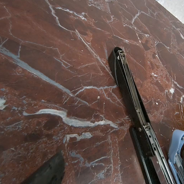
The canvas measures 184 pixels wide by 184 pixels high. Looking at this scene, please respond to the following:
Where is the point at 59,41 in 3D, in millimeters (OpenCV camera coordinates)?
(-49, -77, 215)

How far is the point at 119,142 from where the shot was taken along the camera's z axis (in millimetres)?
189

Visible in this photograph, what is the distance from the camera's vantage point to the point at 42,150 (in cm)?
15.8

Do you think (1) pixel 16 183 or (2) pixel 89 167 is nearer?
(1) pixel 16 183

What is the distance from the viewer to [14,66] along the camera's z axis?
181 millimetres

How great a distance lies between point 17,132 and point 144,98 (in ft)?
0.672

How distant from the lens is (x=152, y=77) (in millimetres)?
267

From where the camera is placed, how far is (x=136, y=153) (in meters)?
0.191

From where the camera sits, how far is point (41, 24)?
0.215 meters

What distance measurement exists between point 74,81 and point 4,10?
0.426 ft

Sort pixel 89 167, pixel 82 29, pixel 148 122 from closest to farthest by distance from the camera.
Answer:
pixel 89 167
pixel 148 122
pixel 82 29

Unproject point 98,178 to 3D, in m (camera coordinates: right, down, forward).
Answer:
(0.010, 0.107, 0.163)

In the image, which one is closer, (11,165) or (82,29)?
(11,165)

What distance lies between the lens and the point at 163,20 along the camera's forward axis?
39.4 centimetres

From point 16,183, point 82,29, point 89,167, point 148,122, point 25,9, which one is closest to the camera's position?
point 16,183

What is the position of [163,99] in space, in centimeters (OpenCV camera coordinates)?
(16.8, 1.8, 25.4)

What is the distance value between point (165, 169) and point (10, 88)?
233 millimetres

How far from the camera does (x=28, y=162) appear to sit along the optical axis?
0.498ft

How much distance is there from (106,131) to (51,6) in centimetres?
22.3

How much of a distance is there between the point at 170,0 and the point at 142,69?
16.43 inches

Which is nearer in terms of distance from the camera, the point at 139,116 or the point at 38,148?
the point at 38,148

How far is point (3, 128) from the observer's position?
0.156 metres

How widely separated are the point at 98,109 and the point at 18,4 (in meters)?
0.190
